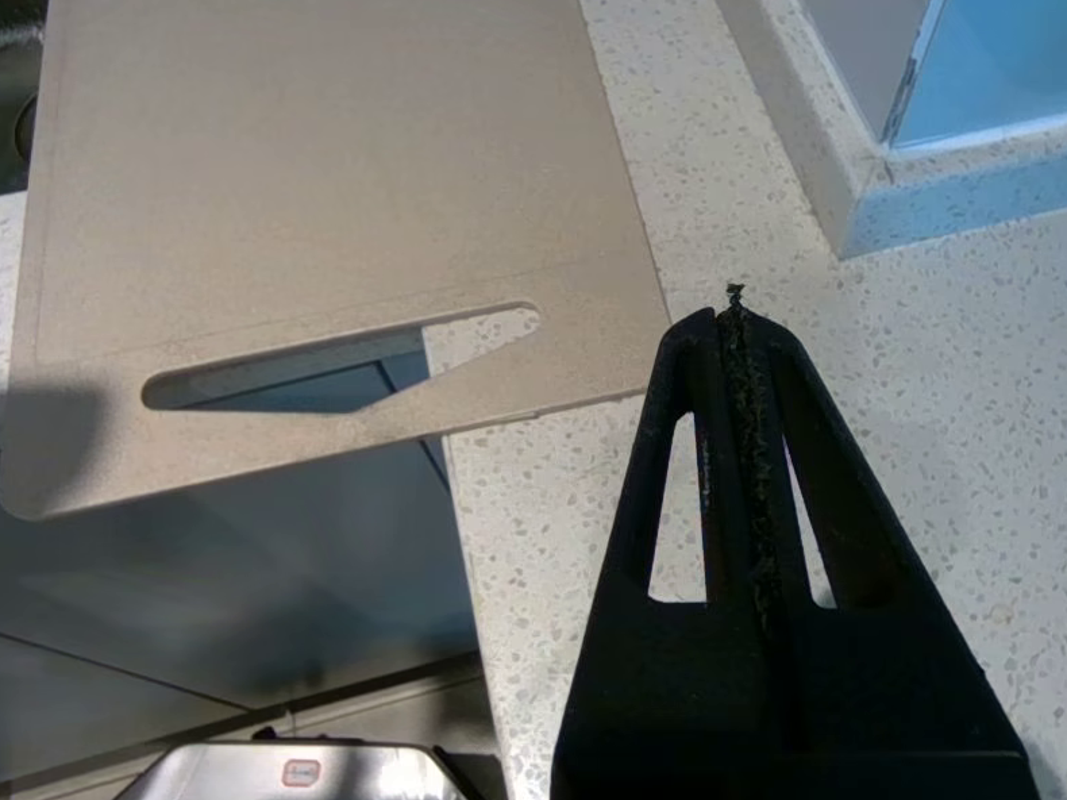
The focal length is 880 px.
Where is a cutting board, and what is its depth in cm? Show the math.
Pixel: (326, 172)
Edges: (29, 198), (634, 198)
Apparent span = 634 - 29 = 605 px
True span: about 26.5 cm
Distance from the camera = focal length * true span / apparent span = 880 * 26.5 / 605 = 38.5 cm
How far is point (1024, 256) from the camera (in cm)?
35.2
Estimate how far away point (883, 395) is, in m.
0.33
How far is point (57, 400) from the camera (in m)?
0.33
